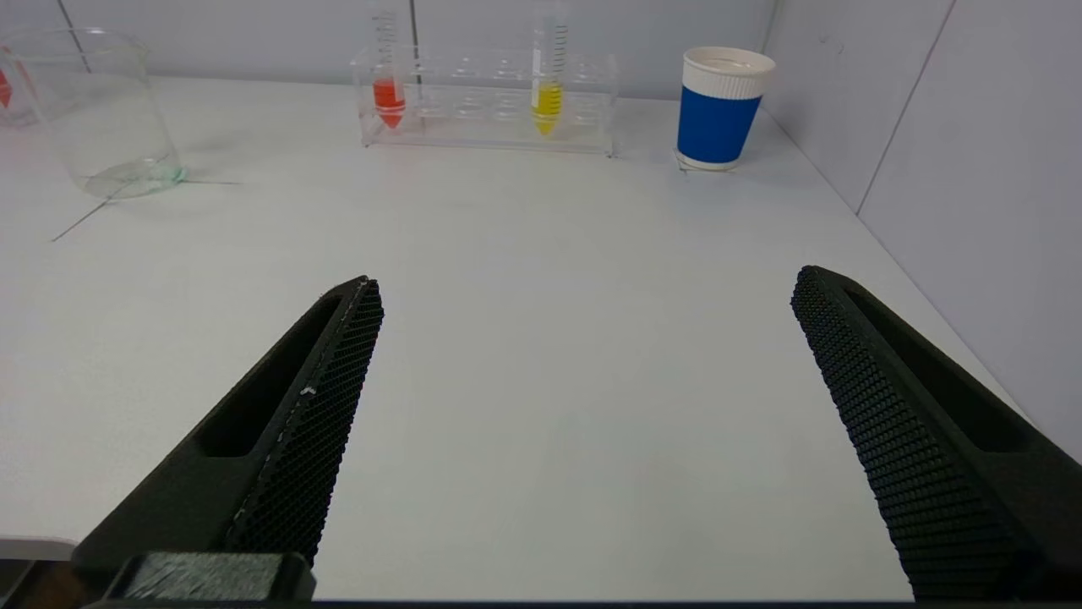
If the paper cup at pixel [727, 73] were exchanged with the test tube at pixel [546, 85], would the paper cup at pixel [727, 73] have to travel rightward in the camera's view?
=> no
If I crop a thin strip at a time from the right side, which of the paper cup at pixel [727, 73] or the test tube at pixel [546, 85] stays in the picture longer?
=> the test tube
